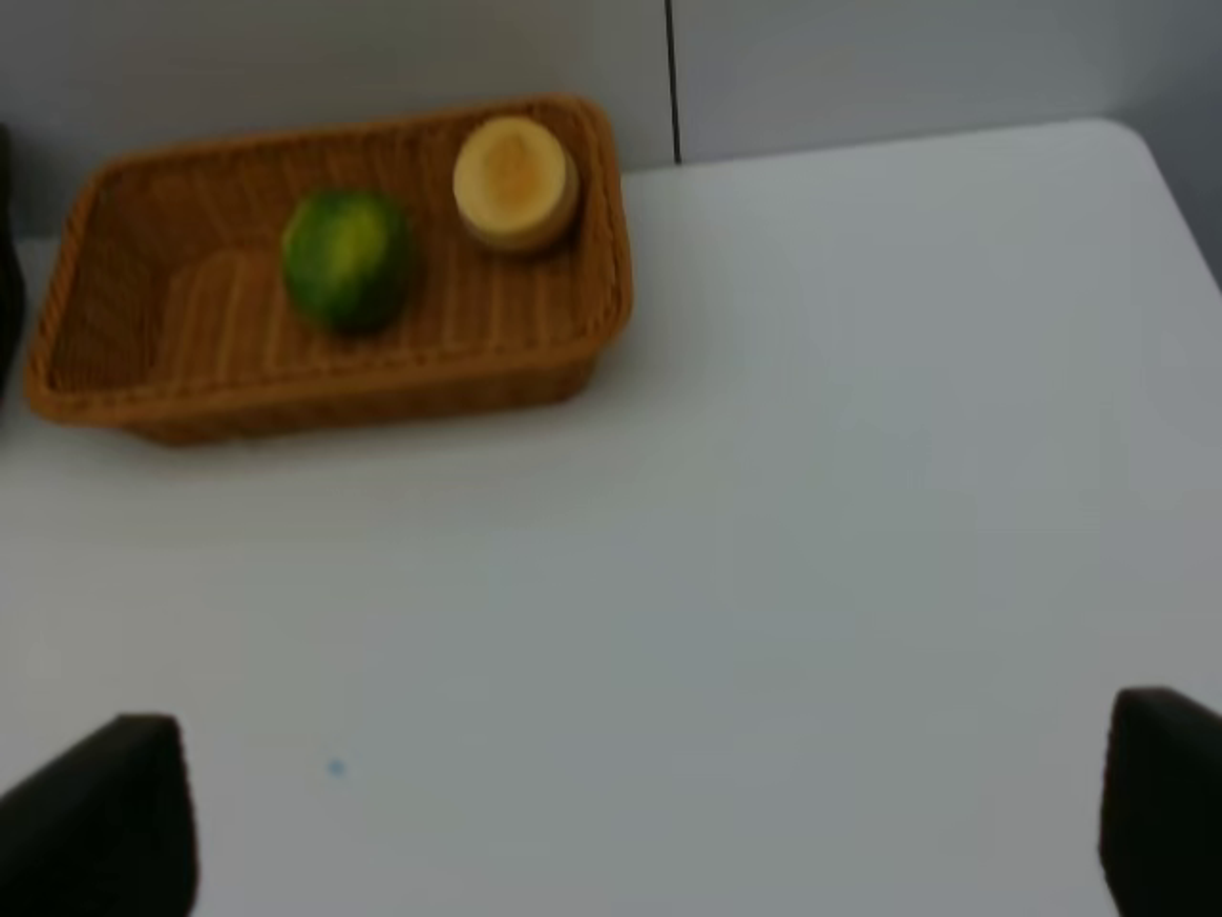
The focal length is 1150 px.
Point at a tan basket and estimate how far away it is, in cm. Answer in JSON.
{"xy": [172, 342], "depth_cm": 63.9}
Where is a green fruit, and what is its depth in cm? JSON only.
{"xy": [350, 249], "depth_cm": 58.7}
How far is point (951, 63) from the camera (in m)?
0.641
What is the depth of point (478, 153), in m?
0.612
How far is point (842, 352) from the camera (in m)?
0.589
